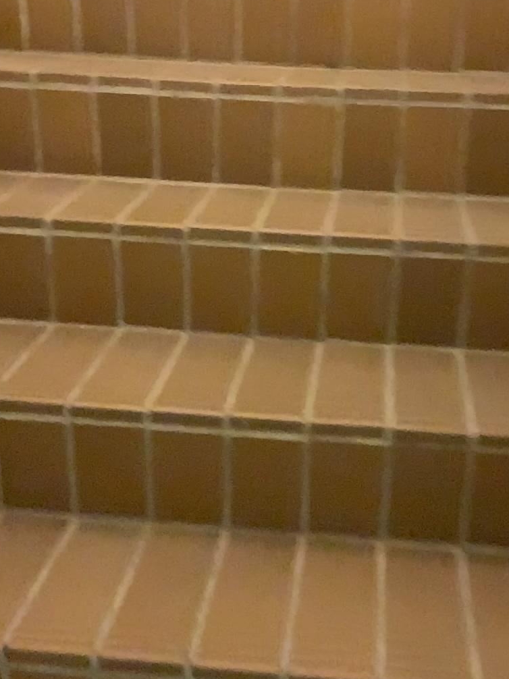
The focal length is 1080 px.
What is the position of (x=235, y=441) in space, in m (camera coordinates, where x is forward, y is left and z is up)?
(1.40, 0.02, -0.13)

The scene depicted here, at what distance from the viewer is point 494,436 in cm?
137

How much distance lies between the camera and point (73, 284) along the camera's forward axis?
1.66 metres

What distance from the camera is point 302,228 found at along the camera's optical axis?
1.66 m

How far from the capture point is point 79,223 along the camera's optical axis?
166 cm

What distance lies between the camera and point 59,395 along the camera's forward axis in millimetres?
1463

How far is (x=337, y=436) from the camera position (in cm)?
139

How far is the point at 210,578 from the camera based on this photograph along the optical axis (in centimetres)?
138

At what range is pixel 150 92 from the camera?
72.7 inches

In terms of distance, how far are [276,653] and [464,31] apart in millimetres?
1272

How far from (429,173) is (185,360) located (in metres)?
0.55

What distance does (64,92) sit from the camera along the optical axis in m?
1.85

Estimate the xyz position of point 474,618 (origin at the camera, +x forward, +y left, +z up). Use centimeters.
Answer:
(132, -27, -34)

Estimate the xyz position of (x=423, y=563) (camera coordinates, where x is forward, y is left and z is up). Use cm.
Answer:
(143, -22, -29)

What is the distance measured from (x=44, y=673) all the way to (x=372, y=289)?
0.71 metres
